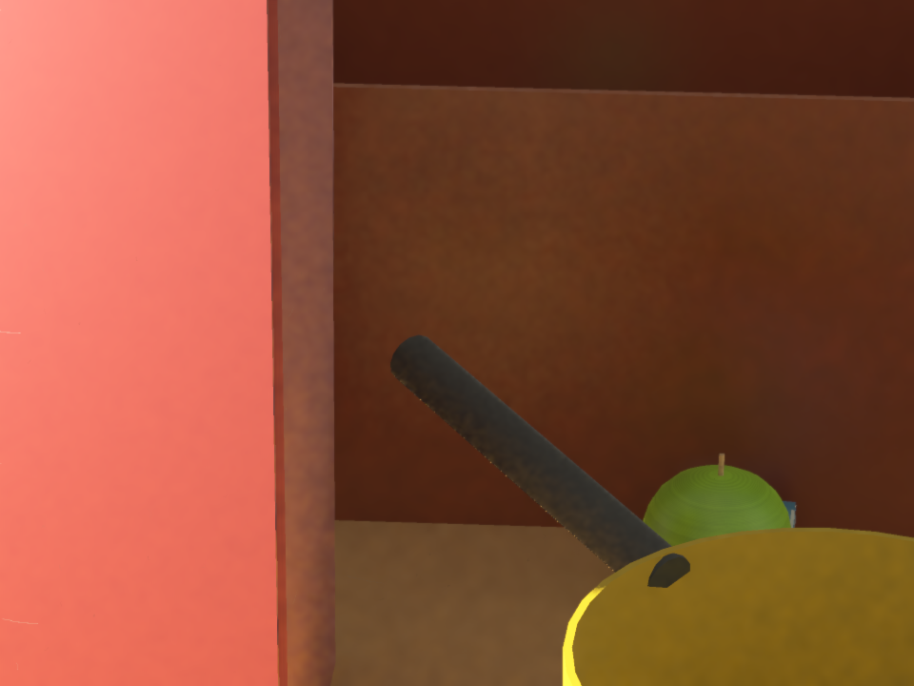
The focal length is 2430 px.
Q1. What's the depth of the spot at (475,373) in this frame? Tell me briefly.
A1. Depth: 115.5 cm.

Q2. I want to know how far the spot at (711,213) is from the camera. Tell me briefly.
A2. About 111.9 cm from the camera.

Q3. Tell me how far it is between the spot at (835,478) and the spot at (489,122). Tell me briefly.
A3. ~24.3 cm

Q4. From the camera, how far is the spot at (835,478)? Answer in a sentence.
A4. It's about 116.9 cm away.

